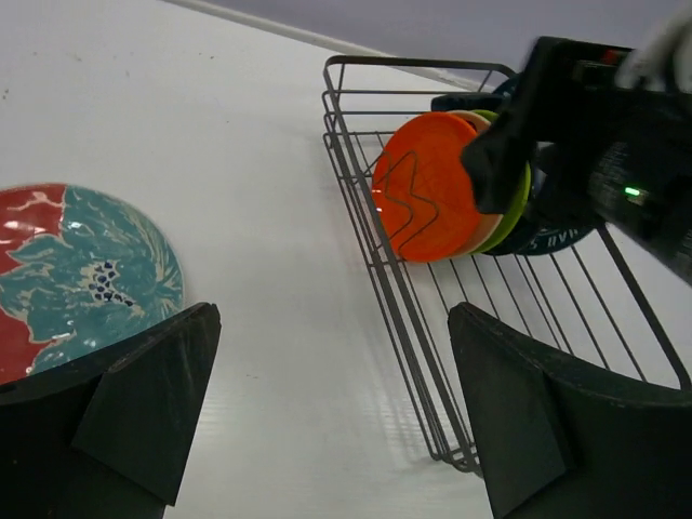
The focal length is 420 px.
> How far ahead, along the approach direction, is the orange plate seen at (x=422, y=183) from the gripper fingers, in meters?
roughly 0.249 meters
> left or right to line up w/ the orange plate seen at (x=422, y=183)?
right
